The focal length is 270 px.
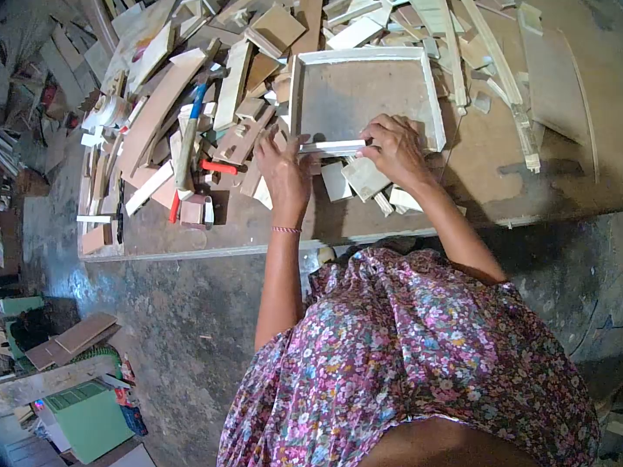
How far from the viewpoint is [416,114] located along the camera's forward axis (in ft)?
1.25

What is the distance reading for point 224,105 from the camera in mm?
496

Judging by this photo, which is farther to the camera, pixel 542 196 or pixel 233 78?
pixel 233 78

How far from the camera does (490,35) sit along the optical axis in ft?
1.21

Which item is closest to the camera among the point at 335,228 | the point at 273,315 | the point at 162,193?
the point at 273,315

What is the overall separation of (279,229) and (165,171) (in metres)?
0.37

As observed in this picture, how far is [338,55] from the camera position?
0.40m

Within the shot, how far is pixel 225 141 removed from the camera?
489mm

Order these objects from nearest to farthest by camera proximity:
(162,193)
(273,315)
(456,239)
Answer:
(456,239) → (273,315) → (162,193)

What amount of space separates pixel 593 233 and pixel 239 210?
6.668 feet

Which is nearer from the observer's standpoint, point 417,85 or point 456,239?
point 456,239

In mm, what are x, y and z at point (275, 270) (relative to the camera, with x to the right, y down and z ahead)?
(-51, 51, 366)

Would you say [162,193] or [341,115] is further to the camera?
[162,193]

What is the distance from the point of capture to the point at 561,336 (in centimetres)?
99.8

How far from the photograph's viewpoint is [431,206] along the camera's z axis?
0.33 m

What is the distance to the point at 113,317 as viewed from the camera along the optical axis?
6.801 feet

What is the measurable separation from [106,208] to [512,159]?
3.683 feet

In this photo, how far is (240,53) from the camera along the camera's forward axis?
493mm

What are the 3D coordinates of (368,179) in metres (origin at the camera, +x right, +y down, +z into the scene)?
(0.089, -0.085, 0.409)

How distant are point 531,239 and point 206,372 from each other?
229.1 centimetres

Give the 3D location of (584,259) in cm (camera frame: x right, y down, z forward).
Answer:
(174.6, 18.2, 103.4)

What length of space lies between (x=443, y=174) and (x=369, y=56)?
25.6 centimetres

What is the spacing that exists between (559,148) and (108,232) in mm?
1247
